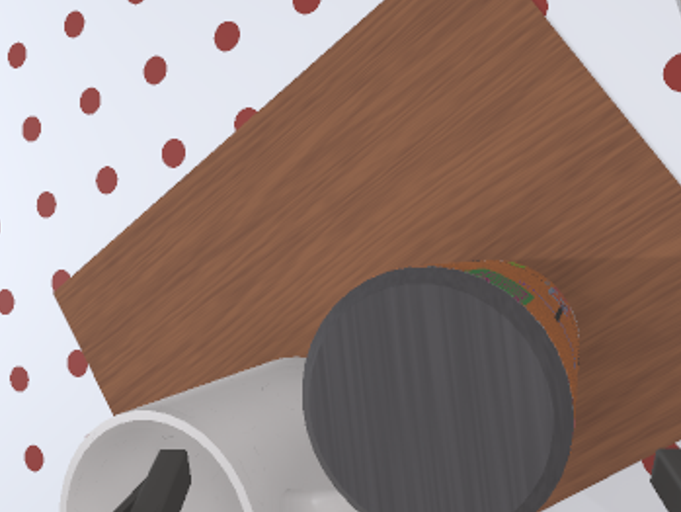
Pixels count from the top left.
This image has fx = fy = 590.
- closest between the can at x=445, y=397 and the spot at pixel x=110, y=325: The can at x=445, y=397.
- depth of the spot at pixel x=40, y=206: 13.9 inches.
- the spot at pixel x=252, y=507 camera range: 7.0 inches.
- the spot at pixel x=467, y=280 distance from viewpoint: 5.3 inches.
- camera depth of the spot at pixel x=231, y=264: 11.8 inches.
